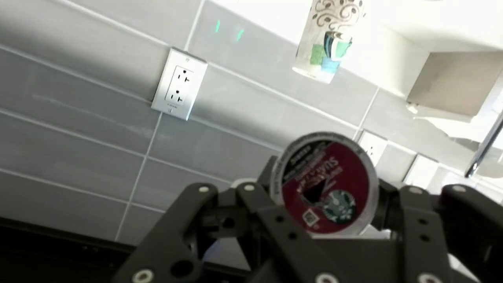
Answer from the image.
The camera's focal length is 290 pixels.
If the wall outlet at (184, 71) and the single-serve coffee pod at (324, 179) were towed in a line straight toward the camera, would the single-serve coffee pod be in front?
yes
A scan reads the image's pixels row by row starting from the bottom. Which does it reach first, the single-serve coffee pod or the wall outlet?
the single-serve coffee pod
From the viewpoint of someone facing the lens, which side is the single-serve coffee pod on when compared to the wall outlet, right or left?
left
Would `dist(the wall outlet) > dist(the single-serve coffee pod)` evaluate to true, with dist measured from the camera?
yes
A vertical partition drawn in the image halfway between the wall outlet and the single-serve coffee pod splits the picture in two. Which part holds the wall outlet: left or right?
left
